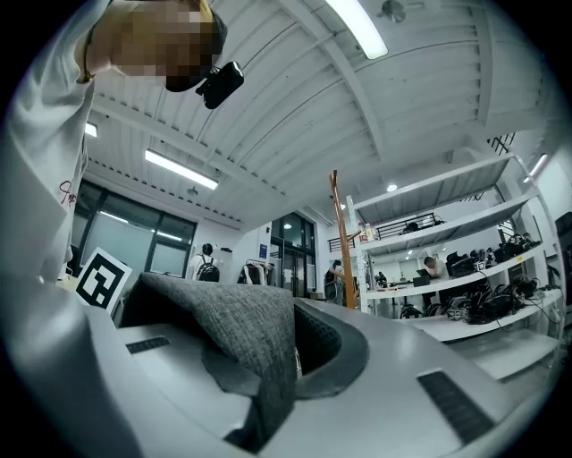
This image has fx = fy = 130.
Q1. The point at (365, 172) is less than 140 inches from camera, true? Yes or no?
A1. yes

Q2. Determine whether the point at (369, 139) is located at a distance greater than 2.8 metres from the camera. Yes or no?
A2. no

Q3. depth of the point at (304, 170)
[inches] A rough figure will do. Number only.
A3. 84

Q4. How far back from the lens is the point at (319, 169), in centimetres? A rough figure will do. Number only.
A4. 210

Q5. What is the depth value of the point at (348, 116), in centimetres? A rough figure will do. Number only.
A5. 127

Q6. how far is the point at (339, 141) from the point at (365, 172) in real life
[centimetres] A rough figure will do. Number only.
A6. 64

